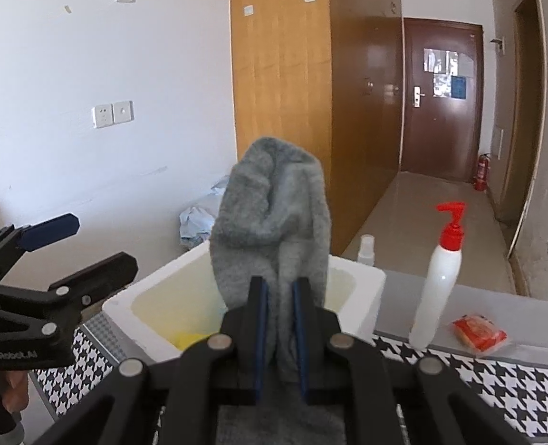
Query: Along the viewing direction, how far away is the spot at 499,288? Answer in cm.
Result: 138.2 cm or so.
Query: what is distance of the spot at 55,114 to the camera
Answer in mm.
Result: Around 763 mm.
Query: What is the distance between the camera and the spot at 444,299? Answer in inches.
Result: That's 11.5 in.
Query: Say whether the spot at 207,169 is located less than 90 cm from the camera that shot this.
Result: No.
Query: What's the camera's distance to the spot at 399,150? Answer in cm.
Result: 334.9 cm.
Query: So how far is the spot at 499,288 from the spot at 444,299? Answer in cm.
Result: It's about 165.7 cm.
